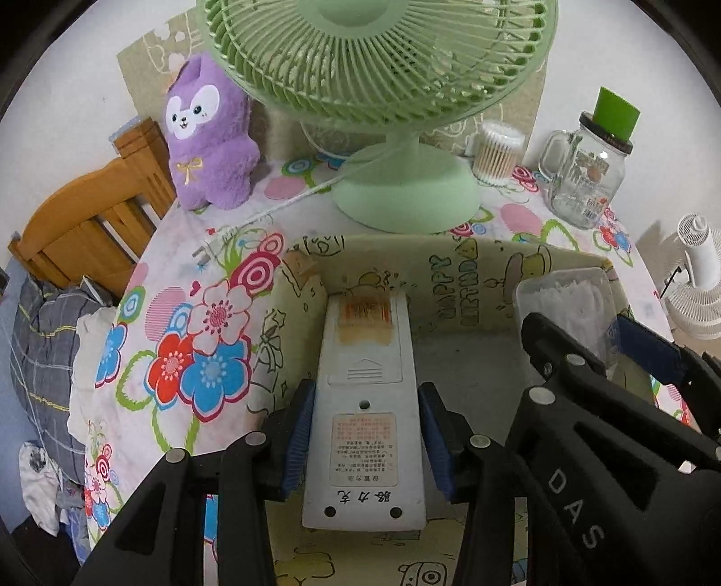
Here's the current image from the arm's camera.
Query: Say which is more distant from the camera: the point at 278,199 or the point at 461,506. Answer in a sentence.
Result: Of the point at 278,199 and the point at 461,506, the more remote from the camera is the point at 278,199.
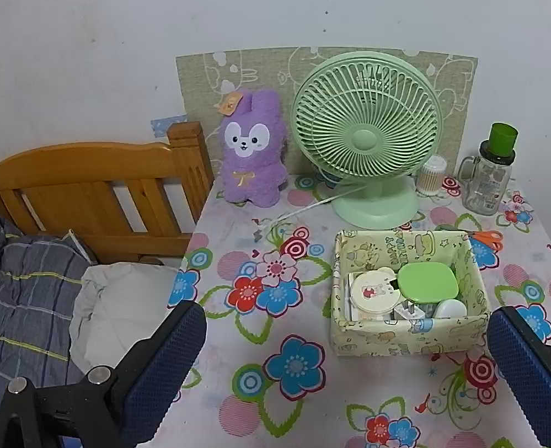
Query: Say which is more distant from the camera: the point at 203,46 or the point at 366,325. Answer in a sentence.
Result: Of the point at 203,46 and the point at 366,325, the more remote from the camera is the point at 203,46.
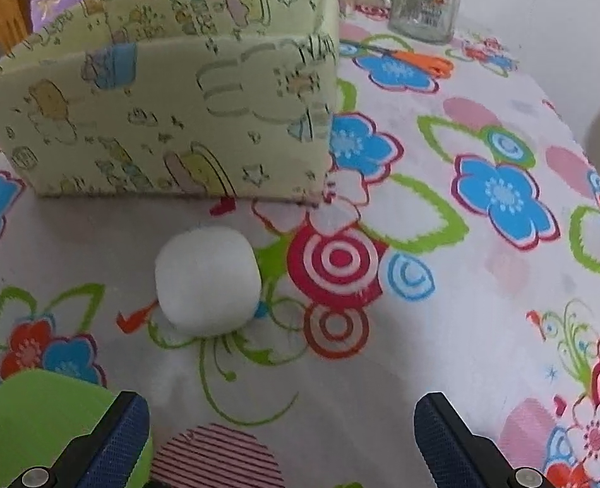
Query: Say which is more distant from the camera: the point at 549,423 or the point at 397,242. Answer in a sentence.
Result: Of the point at 549,423 and the point at 397,242, the more remote from the camera is the point at 397,242.
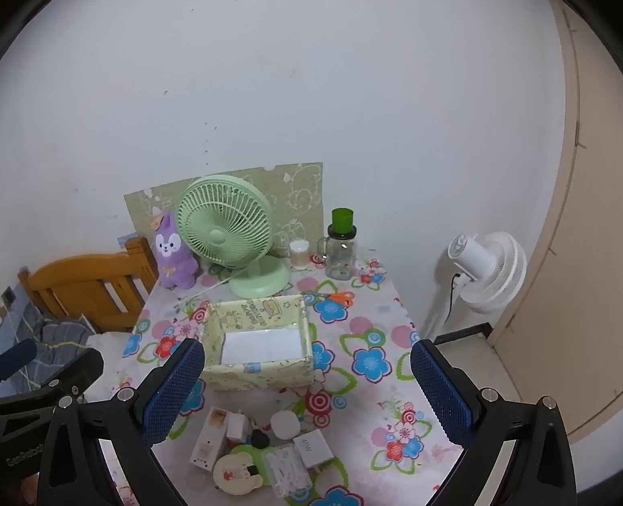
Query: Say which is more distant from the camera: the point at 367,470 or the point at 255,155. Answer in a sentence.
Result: Of the point at 367,470 and the point at 255,155, the more remote from the camera is the point at 255,155.
